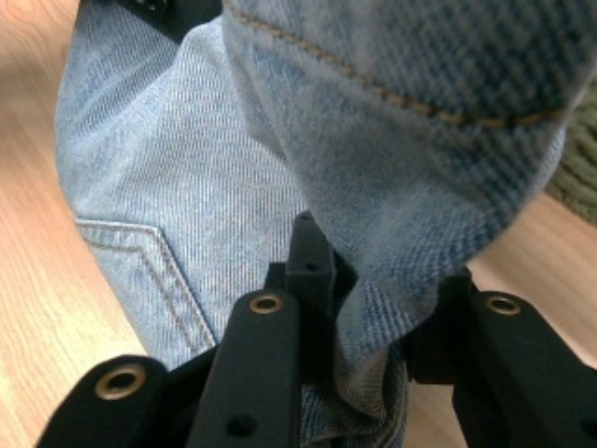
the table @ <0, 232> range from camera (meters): 0.21
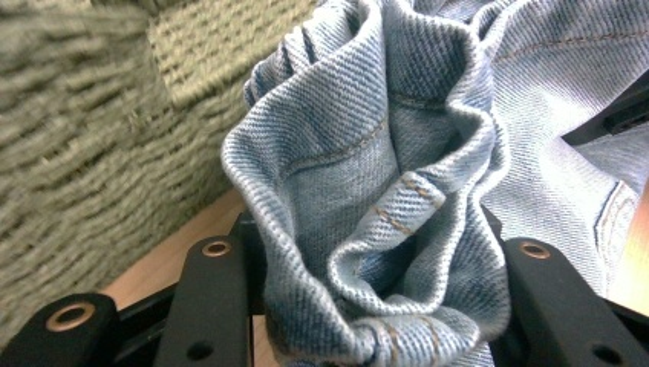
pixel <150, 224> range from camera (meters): 0.14
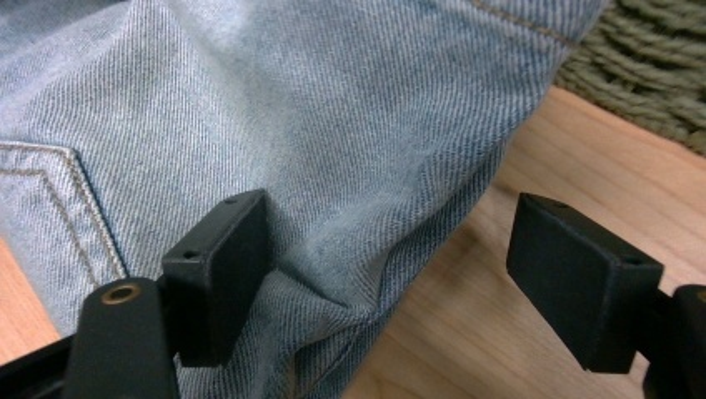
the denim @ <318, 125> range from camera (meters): 0.09
